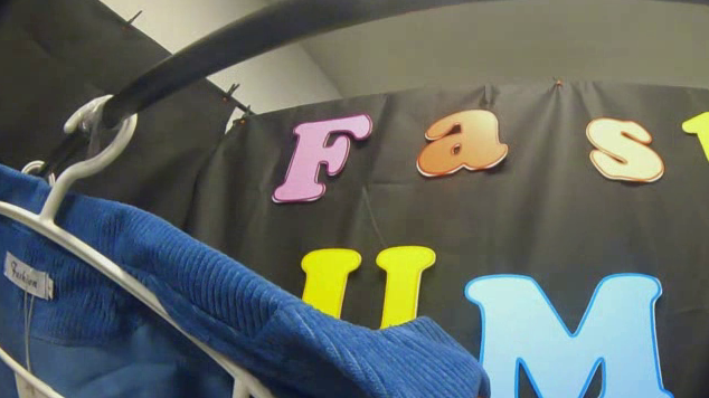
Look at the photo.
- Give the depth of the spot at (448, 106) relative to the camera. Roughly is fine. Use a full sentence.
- The spot at (448, 106) lies at roughly 93 centimetres from the camera.
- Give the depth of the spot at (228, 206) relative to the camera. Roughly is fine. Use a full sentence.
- The spot at (228, 206) lies at roughly 102 centimetres from the camera.
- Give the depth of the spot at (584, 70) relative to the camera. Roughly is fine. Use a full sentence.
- The spot at (584, 70) lies at roughly 185 centimetres from the camera.
